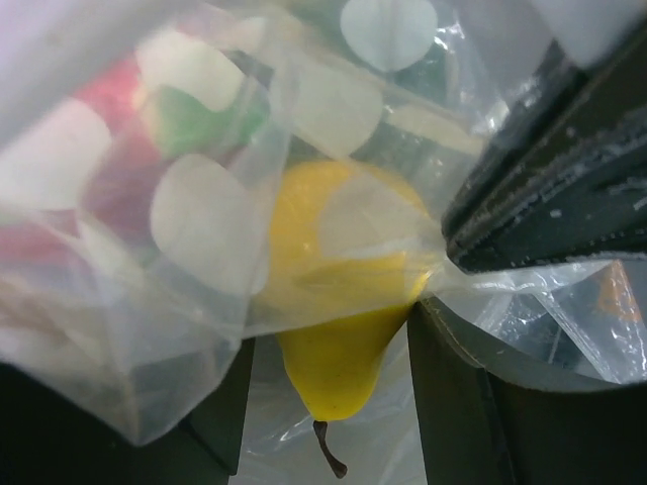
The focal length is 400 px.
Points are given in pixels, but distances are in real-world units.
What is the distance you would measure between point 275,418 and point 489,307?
0.113 metres

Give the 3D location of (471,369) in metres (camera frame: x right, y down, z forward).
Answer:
(0.027, 0.024, 0.075)

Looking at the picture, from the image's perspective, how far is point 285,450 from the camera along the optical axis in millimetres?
169

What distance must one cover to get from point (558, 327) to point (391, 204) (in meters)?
0.139

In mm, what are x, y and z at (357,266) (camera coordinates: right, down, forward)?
(8, 6, 111)

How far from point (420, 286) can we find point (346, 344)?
30 millimetres

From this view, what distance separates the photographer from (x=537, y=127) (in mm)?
61

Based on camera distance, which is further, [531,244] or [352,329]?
[352,329]

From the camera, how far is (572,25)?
0.053 m

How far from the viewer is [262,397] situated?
0.171 meters

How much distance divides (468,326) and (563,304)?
12.8 centimetres

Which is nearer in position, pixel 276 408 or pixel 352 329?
pixel 352 329

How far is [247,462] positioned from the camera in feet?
0.544

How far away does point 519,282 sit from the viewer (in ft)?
0.616

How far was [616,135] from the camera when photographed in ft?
0.157

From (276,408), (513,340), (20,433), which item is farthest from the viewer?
(513,340)

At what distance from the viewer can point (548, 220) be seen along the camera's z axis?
6.6 cm
